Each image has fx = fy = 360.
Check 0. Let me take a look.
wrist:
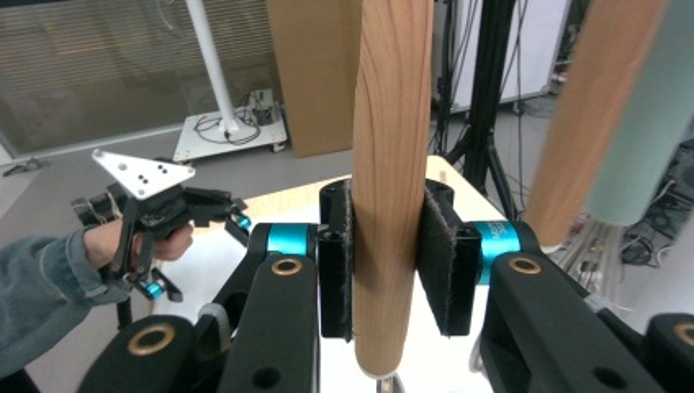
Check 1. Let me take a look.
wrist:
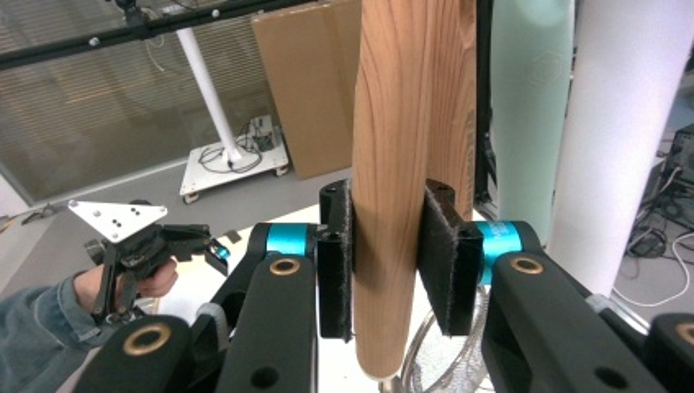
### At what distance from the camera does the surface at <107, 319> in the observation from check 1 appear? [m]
0.366 m

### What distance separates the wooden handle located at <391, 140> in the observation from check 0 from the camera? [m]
0.081 m

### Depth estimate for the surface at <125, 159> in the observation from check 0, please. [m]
0.365 m

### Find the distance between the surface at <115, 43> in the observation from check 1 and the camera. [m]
0.991 m

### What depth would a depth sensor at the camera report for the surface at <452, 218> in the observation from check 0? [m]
0.082 m

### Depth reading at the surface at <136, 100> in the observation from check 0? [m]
2.411 m

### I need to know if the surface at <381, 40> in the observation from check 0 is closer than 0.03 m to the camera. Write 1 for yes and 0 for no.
0

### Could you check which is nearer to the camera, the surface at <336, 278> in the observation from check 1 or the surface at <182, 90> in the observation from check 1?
The surface at <336, 278> in the observation from check 1

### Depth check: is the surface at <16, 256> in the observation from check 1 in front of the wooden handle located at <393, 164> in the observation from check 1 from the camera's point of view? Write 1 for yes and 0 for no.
0

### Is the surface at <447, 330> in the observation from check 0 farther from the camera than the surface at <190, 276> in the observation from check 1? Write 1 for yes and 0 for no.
0

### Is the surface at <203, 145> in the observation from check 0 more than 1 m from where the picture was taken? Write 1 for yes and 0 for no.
1

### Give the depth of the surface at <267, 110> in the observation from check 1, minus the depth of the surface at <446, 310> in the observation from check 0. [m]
2.492 m

